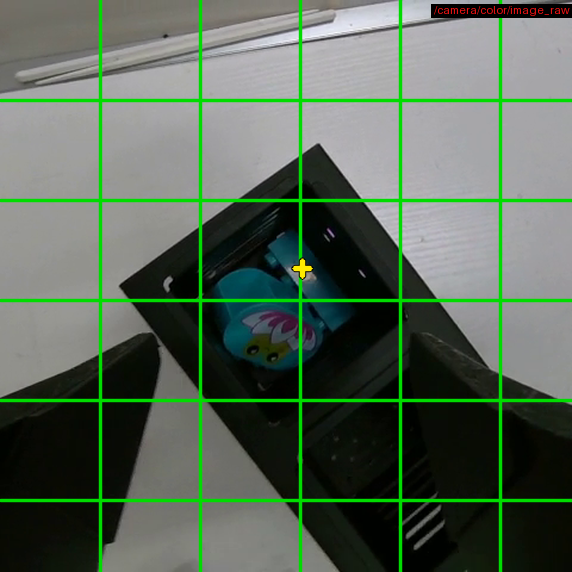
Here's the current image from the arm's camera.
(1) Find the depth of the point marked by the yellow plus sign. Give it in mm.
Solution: 267 millimetres
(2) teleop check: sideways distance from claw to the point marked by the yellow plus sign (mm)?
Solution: right 8 millimetres
